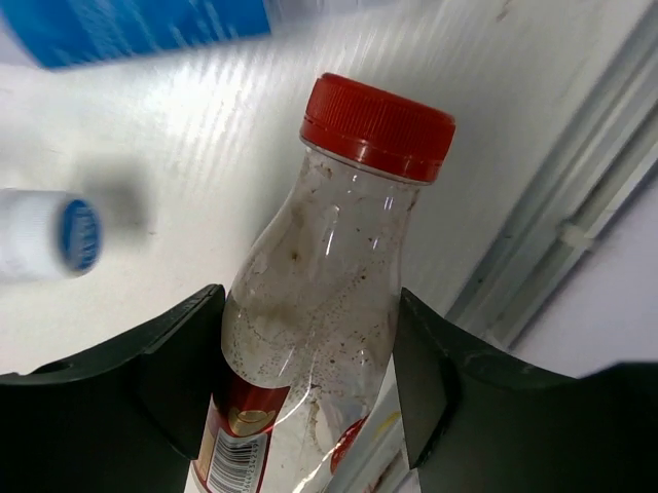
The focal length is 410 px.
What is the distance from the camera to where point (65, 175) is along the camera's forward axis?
15.9cm

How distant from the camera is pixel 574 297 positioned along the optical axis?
0.181 metres

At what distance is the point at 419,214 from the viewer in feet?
0.549

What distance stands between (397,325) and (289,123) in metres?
0.083

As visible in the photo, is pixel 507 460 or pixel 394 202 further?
pixel 394 202

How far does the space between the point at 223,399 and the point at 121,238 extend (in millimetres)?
89

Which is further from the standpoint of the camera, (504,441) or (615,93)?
(615,93)

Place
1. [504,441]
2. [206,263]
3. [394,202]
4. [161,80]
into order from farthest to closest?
[206,263], [161,80], [394,202], [504,441]

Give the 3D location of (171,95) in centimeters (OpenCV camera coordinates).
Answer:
(-5.5, -5.7, 14.6)

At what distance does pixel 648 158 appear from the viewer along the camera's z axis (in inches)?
6.08

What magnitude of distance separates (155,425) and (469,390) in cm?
6.6

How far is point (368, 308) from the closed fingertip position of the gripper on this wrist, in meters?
0.038

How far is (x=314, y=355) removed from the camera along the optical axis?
4.57 inches

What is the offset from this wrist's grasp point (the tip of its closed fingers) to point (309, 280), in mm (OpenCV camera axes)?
(2, -8, -37)

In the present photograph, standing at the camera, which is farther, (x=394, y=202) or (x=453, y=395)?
(x=394, y=202)

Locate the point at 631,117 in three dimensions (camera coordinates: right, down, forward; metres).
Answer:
(0.117, -0.050, 0.150)

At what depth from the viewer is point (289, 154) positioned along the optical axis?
156 millimetres

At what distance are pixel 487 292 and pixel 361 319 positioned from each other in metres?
0.094

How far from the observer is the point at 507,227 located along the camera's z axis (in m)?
0.170

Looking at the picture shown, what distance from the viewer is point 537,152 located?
156 mm

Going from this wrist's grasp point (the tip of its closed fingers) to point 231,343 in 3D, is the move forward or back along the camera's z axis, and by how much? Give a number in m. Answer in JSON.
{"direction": "back", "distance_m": 0.028}

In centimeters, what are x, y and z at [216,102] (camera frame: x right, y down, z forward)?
(-3.8, -5.4, 14.7)

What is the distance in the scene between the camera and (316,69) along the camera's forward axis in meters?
0.142

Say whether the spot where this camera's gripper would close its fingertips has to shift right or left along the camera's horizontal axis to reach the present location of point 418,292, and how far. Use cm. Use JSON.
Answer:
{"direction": "right", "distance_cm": 5.0}

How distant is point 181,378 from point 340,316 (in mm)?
45

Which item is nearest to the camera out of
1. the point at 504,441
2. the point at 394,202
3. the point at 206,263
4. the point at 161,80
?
the point at 504,441

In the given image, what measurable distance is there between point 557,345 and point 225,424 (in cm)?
16.0
